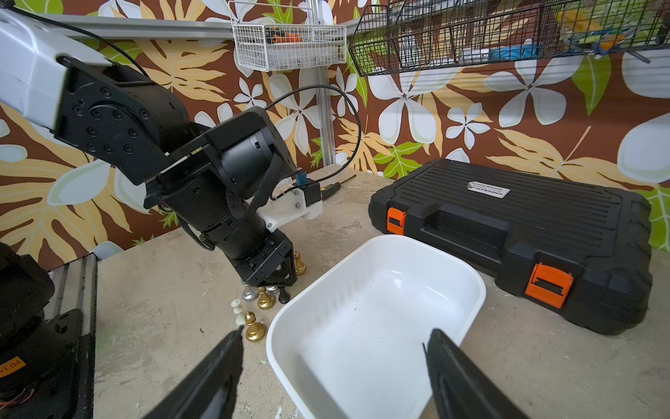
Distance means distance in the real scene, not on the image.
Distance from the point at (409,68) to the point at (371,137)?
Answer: Looks like 25.3 cm.
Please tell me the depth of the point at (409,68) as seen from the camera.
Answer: Estimated at 54.3 cm.
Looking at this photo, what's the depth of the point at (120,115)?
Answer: It's about 17.5 cm away.
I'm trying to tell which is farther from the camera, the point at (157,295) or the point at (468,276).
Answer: I think the point at (157,295).
